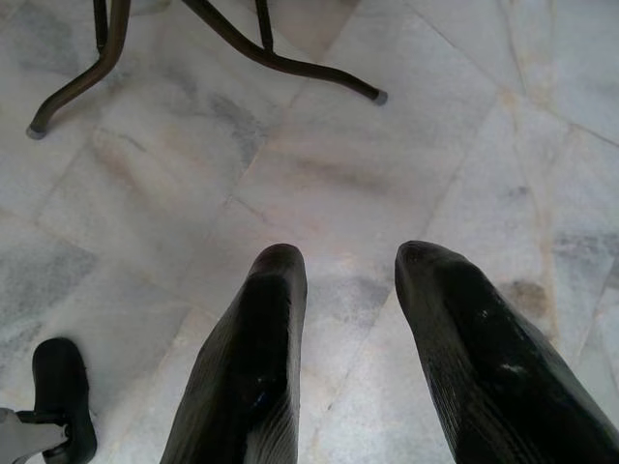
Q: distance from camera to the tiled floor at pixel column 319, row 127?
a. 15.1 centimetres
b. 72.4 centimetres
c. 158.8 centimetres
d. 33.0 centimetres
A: b.
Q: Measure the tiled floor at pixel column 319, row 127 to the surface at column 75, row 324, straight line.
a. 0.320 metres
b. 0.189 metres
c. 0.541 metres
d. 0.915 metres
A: c.
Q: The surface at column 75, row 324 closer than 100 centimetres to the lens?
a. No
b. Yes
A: b.
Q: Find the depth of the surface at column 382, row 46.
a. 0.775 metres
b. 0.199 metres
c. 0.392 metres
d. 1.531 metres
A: a.
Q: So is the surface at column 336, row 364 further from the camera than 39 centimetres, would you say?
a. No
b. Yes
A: b.
